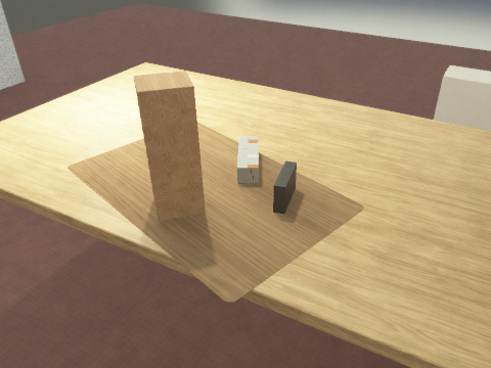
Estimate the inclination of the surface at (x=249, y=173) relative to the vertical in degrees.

2

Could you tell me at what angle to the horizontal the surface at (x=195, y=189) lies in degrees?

90

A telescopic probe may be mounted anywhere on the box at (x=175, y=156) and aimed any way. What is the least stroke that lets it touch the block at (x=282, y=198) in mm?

132

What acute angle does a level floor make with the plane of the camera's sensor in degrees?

57

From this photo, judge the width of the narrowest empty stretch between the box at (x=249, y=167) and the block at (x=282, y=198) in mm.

56

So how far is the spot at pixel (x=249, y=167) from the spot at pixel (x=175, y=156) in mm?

196

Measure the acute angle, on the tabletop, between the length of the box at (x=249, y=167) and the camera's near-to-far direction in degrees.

2

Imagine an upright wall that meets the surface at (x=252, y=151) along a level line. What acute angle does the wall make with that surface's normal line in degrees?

0

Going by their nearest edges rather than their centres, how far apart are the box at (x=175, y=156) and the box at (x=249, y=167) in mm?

86

